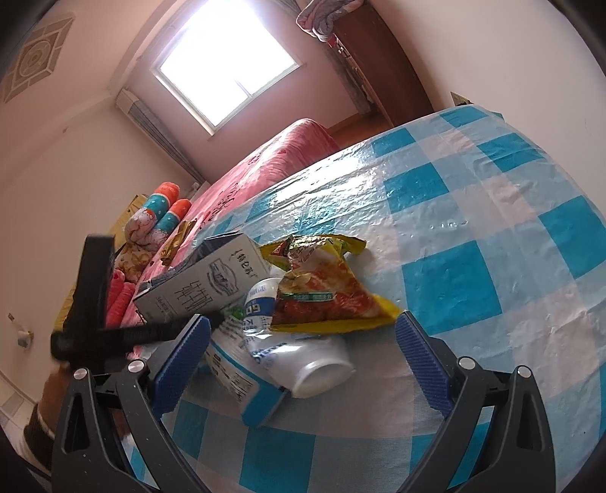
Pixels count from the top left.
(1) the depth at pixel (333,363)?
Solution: Roughly 11.0 cm from the viewpoint.
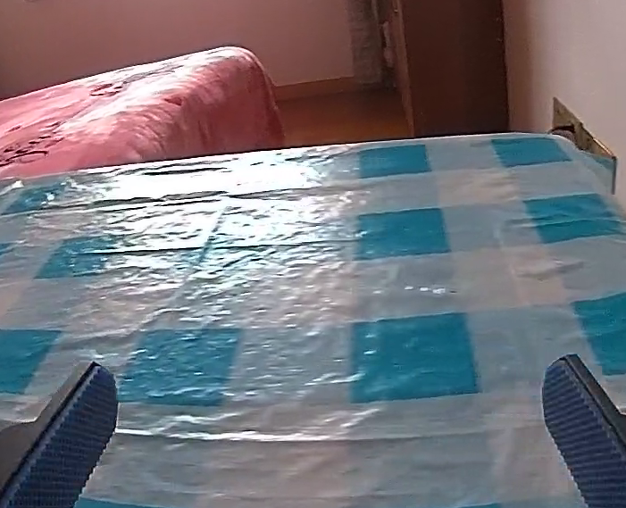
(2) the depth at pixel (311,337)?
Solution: Roughly 27.3 cm from the viewpoint.
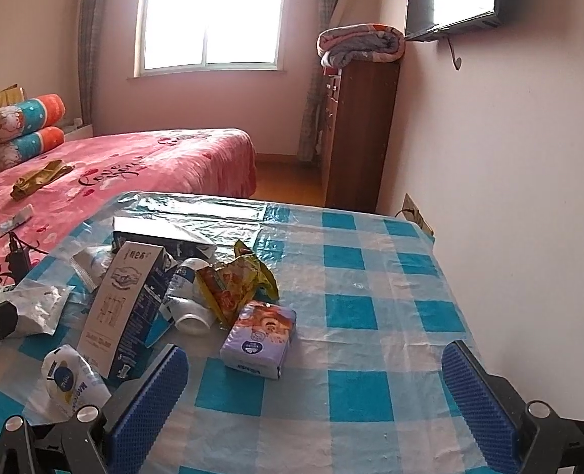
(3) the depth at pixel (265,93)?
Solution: Roughly 255.2 cm from the viewpoint.
